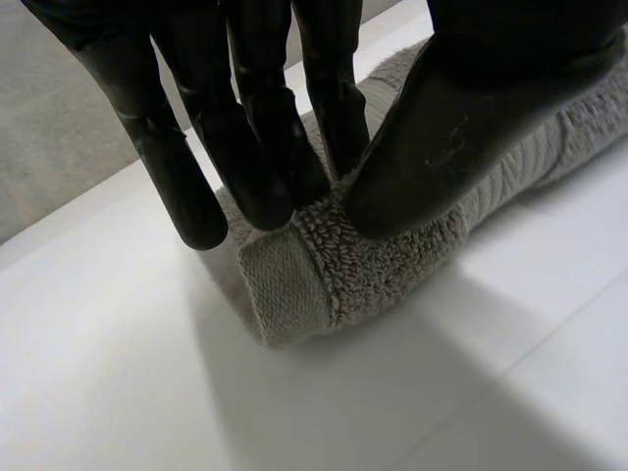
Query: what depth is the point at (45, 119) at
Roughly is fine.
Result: 481mm.
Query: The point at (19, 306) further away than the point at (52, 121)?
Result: No.
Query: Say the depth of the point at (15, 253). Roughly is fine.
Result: 440mm.
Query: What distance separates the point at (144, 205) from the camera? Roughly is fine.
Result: 354mm.
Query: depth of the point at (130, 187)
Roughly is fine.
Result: 439mm.
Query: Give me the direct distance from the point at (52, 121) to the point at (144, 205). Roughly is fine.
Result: 250mm.
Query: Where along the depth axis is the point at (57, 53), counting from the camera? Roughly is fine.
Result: 461mm.
